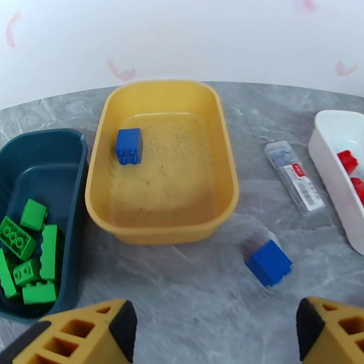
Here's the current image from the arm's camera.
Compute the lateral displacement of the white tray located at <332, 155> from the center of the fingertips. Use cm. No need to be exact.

16 to the right

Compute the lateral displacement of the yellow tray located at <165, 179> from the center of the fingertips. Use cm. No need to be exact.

7 to the left

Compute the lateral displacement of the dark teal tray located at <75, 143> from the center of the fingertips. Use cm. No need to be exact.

19 to the left

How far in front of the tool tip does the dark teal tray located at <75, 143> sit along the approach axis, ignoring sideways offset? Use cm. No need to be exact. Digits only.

23

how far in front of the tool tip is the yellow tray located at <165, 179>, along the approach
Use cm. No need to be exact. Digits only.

24

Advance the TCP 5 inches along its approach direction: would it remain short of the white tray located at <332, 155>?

Yes.

